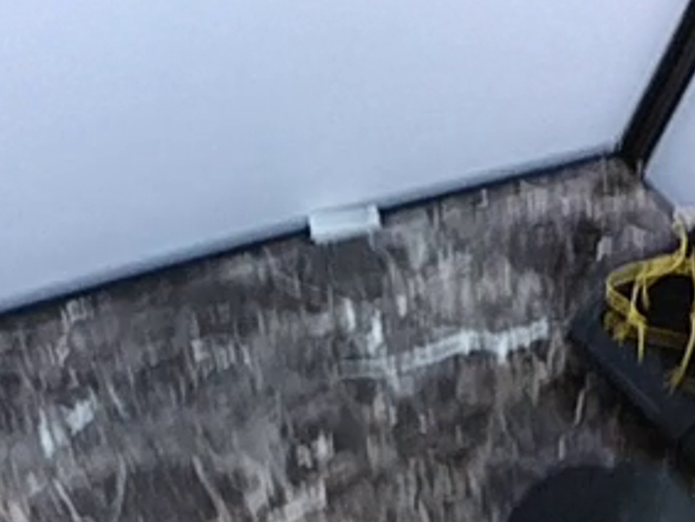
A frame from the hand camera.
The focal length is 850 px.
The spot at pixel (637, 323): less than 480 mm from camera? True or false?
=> false
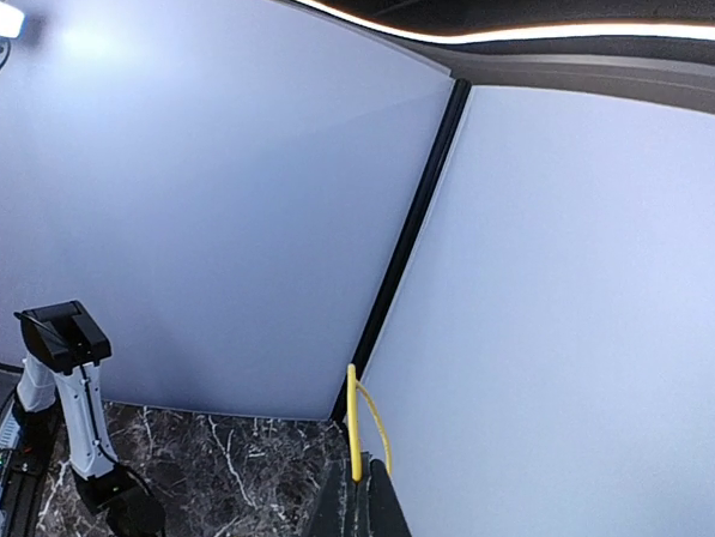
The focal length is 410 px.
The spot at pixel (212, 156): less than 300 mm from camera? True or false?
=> false
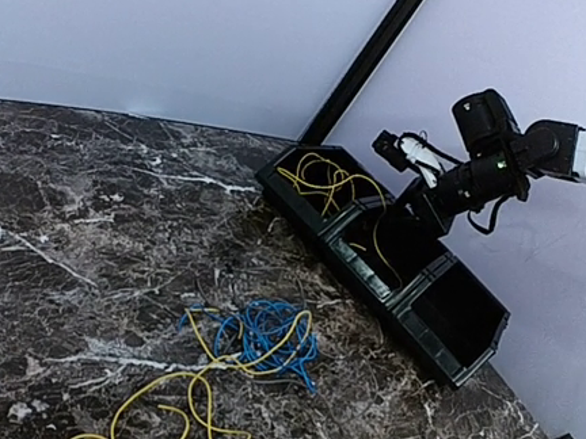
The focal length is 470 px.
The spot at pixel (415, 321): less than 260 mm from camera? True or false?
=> false
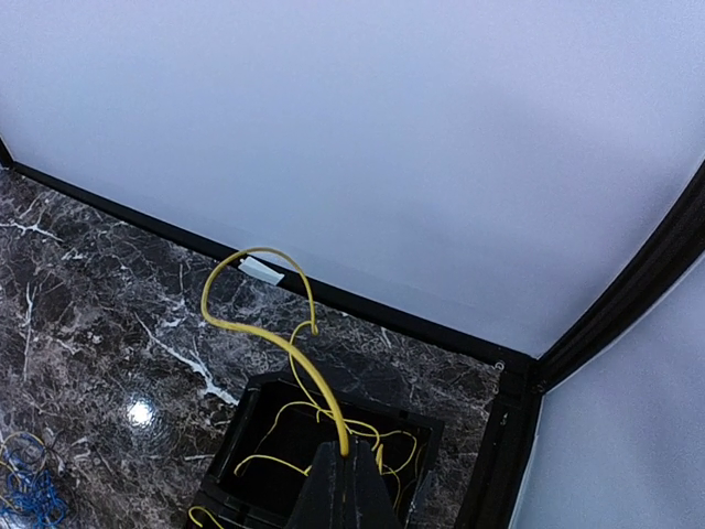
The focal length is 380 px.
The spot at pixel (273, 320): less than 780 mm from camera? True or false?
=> true
